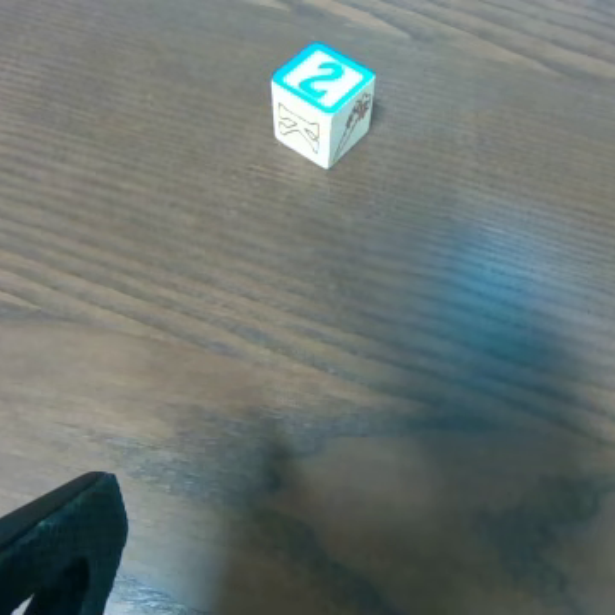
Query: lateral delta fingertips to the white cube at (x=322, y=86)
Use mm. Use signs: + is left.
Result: +19
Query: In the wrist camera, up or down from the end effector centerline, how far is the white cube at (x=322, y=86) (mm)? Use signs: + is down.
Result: -56
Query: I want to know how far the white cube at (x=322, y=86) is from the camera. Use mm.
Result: 206
